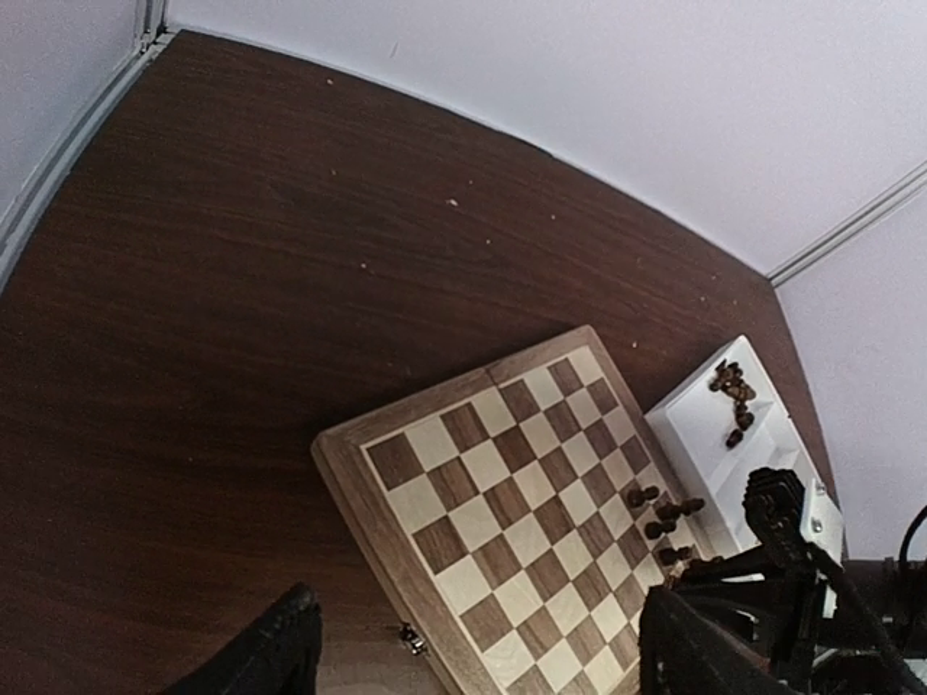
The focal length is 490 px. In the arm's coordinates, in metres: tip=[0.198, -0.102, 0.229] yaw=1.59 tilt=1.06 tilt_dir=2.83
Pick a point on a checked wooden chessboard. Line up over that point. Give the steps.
Checked wooden chessboard: at (481, 488)
Where the gripper would land: (301, 612)
Error right in the image ~ 0.108 m
Error up in the image ~ 0.093 m
Image right, in the arm's axes = (cos(yaw), sin(yaw)) = (cos(1.59), sin(1.59)) = (-0.019, 1.000)
Image up, in the arm's axes = (-sin(yaw), cos(yaw)) = (-1.000, -0.019)
Move = error right * image right + error up * image up = 0.108 * (-0.019, 1.000) + 0.093 * (-1.000, -0.019) = (-0.095, 0.106) m
Target = tip + move = (0.198, -0.102) + (-0.095, 0.106) = (0.103, 0.004) m
Length of the move = sqrt((-0.095)**2 + 0.106**2) = 0.142 m
Already lined up (within 0.02 m)? 0.142 >= 0.02, so no
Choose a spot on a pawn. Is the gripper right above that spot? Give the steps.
Pawn: at (639, 498)
Where the gripper would land: (301, 612)
Error right in the image ~ 0.255 m
Error up in the image ~ 0.099 m
Image right, in the arm's axes = (cos(yaw), sin(yaw)) = (cos(1.59), sin(1.59)) = (-0.019, 1.000)
Image up, in the arm's axes = (-sin(yaw), cos(yaw)) = (-1.000, -0.019)
Move = error right * image right + error up * image up = 0.255 * (-0.019, 1.000) + 0.099 * (-1.000, -0.019) = (-0.104, 0.253) m
Target = tip + move = (0.198, -0.102) + (-0.104, 0.253) = (0.094, 0.151) m
Length of the move = sqrt((-0.104)**2 + 0.253**2) = 0.274 m
Lined up (within 0.02 m)? 0.274 >= 0.02, so no
